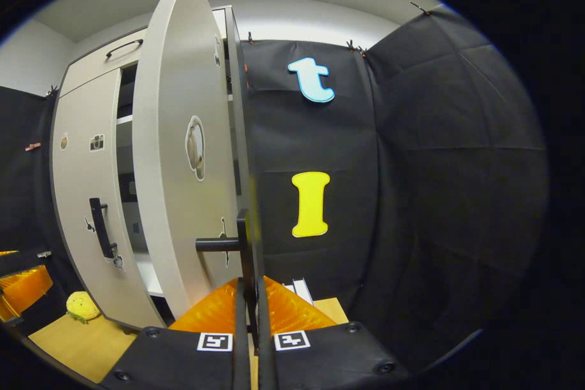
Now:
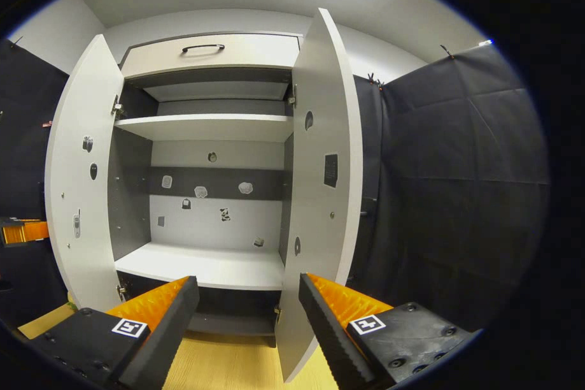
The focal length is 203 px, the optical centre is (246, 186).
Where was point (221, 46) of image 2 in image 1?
[139, 41]
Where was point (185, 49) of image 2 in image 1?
[109, 53]
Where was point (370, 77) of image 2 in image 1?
[349, 44]
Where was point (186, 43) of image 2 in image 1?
[112, 47]
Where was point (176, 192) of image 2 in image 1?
hidden
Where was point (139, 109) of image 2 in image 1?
hidden
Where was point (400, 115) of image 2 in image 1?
[389, 80]
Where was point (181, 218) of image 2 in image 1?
hidden
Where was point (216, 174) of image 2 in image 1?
hidden
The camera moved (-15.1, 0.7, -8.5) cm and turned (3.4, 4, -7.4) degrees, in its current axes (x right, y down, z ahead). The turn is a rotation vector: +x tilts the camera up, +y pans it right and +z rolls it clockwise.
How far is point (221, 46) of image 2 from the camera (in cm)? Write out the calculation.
Same point in image 1: (139, 41)
Lens distortion: too large to triangulate
Estimated depth ≈ 38.8 cm
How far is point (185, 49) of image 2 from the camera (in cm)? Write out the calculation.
Same point in image 1: (109, 53)
Lens distortion: too large to triangulate
Estimated depth ≈ 38.3 cm
